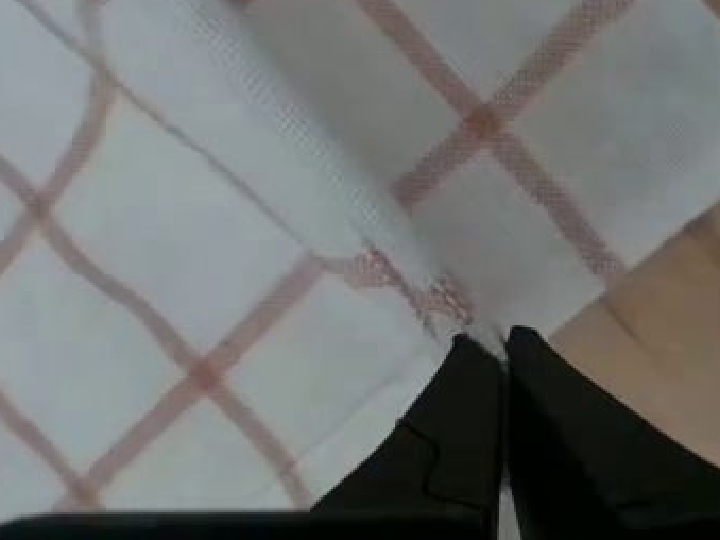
measured depth of point <404, 18>: 6.2 in
point <232, 224>/point <602, 105> farther from lens: point <232, 224>
camera range to point <687, 366>: 6.1 in
point <15, 115> depth from viewpoint: 7.6 in
farther target (point <330, 266>, point <77, 349>): point <77, 349>
real distance point <330, 266> to point <15, 115>: 3.7 in
